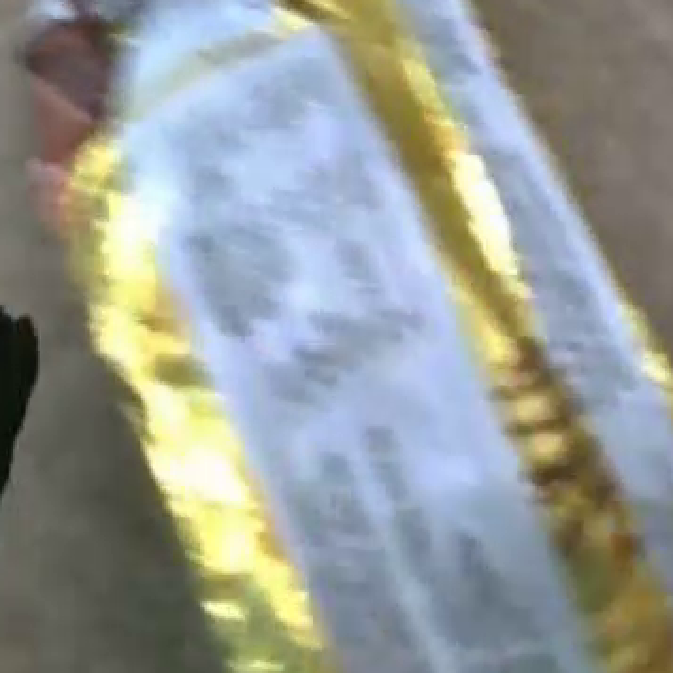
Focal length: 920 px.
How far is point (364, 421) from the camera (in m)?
0.118
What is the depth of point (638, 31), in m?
0.148
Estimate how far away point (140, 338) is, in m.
0.117
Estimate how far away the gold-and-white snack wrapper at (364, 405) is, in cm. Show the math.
Real span ≈ 6.5 cm
Edges: (165, 499), (617, 287)
Apparent span = sqrt((617 - 165)^2 + (499 - 287)^2) = 499 px
Depth = focal length * real span / apparent span = 920 * 6.5 / 499 = 12.0 cm
